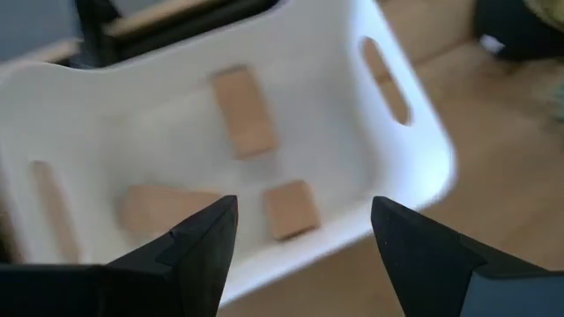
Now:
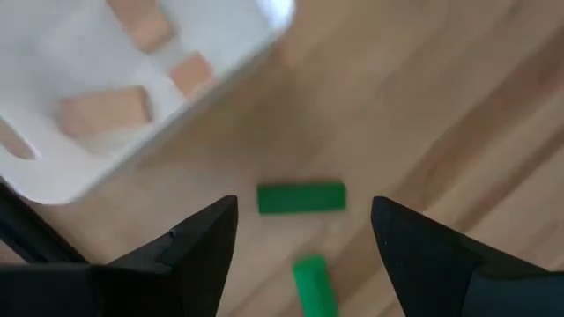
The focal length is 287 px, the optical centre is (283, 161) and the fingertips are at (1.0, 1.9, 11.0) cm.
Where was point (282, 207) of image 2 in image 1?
out of view
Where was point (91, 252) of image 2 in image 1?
out of view
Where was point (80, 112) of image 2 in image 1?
[143, 205]
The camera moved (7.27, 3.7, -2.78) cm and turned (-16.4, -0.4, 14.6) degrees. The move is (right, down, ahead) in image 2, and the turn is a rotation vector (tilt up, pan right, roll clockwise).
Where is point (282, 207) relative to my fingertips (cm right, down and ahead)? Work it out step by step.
In image 1: out of view, so can't triangulate
Estimated depth ~ 23.7 cm
Right of the camera = (x - centre x) * depth / focal length = (282 - 283) * 23.7 / 287 = -0.1 cm
Down from the camera = (y - centre y) * depth / focal length = (207 - 161) * 23.7 / 287 = 3.8 cm
From the fingertips = (right, down, depth) - fingertips = (-0.1, 3.8, 23.7) - (1.0, 1.9, 11.0) = (-1.1, 1.9, 12.7) cm
Would the fingertips close on that exact spot? no
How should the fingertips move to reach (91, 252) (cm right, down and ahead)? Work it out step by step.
In image 1: out of view, so can't triangulate
Estimated depth ~ 24.5 cm
Right of the camera ~ -16.7 cm
Down from the camera ~ 7.9 cm
From the fingertips = (right, down, depth) - fingertips = (-16.7, 7.9, 24.5) - (1.0, 1.9, 11.0) = (-17.7, 6.0, 13.5) cm
Would the fingertips close on that exact spot? no
